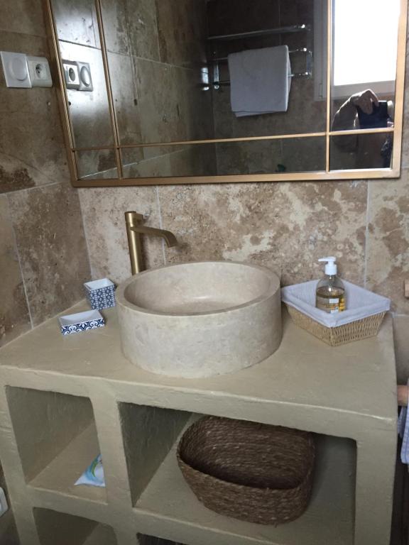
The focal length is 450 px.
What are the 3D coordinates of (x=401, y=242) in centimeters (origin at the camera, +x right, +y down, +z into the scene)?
(50, -8, 112)

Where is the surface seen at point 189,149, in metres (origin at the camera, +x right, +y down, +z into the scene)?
(-0.04, -0.35, 1.26)

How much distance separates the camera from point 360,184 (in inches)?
43.9

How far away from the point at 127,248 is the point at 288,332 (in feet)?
1.94

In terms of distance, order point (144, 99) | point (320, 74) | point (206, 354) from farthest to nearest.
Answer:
point (144, 99) > point (320, 74) > point (206, 354)

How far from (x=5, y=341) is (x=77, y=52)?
841 mm

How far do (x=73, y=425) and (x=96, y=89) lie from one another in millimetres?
1008

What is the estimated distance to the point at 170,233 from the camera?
1170mm

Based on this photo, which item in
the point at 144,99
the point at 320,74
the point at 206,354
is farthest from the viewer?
the point at 144,99

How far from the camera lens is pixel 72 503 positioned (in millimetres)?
1118

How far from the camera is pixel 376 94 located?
1060 millimetres

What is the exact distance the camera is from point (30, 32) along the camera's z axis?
1.21m

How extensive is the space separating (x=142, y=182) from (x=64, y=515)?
1017mm

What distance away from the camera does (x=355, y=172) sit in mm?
1098

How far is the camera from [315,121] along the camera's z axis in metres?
1.14

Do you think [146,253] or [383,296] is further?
[146,253]

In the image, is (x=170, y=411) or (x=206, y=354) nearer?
(x=206, y=354)

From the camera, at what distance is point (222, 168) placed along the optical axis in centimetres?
123

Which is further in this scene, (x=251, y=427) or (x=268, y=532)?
(x=251, y=427)

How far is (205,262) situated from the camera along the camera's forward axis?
125cm

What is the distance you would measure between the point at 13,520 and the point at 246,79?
1.38 metres

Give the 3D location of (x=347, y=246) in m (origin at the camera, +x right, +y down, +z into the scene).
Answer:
(0.38, -0.07, 1.18)

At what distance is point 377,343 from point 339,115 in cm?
57
